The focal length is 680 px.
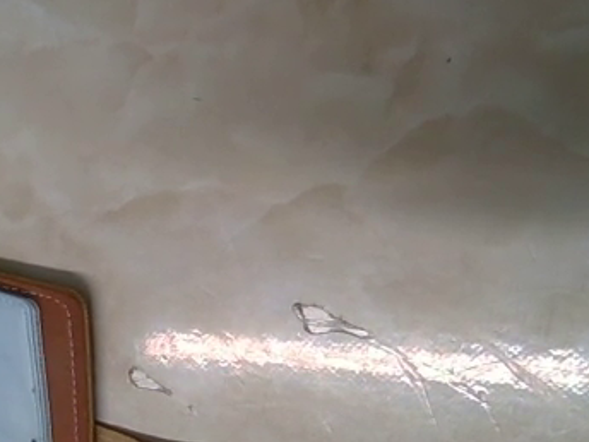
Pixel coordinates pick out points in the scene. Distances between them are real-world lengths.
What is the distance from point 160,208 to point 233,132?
0.026m

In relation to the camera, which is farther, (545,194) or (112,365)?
(112,365)

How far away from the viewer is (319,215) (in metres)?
0.143

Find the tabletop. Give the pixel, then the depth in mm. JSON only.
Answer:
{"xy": [492, 137], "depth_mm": 130}

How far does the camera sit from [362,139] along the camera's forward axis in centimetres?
13.6

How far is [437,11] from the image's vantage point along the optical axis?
0.127 meters

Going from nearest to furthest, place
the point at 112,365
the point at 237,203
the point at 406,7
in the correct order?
the point at 406,7 < the point at 237,203 < the point at 112,365

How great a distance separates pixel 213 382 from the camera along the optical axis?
0.536 feet

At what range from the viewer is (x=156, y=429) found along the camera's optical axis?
173 millimetres

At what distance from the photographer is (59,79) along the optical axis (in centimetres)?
15.1

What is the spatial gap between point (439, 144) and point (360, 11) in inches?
1.12

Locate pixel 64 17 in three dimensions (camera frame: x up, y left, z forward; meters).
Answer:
(0.044, 0.050, 0.147)

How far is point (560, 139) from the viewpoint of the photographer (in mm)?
127

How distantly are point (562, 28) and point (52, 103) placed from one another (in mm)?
105

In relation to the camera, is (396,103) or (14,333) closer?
(396,103)

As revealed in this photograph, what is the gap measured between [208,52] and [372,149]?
39 mm

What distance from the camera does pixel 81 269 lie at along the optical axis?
16.5 cm

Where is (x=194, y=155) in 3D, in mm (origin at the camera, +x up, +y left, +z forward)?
(14, 22, 147)
